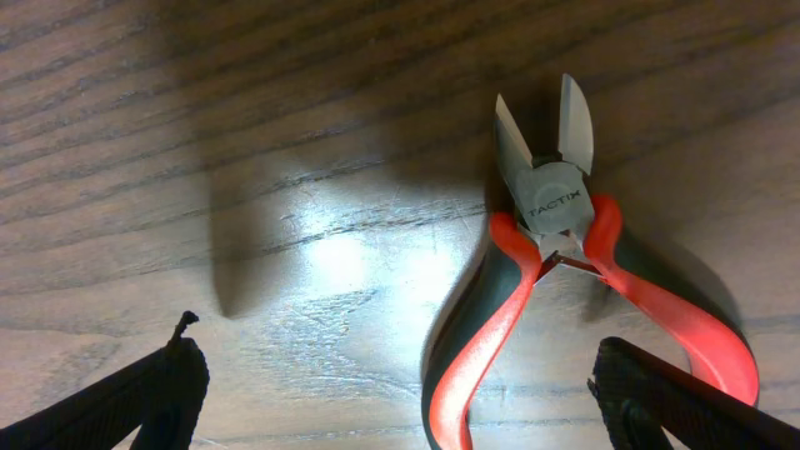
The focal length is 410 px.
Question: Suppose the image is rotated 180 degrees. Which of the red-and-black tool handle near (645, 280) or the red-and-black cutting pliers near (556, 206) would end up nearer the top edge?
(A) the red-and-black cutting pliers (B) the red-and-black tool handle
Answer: B

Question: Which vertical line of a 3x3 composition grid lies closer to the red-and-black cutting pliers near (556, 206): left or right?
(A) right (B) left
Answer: A

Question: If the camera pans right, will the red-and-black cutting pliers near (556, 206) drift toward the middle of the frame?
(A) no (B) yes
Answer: B

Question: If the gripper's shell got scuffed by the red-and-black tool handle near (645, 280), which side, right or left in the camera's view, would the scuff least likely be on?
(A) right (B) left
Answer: B

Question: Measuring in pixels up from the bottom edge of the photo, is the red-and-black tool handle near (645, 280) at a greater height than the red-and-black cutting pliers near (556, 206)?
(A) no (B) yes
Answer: A

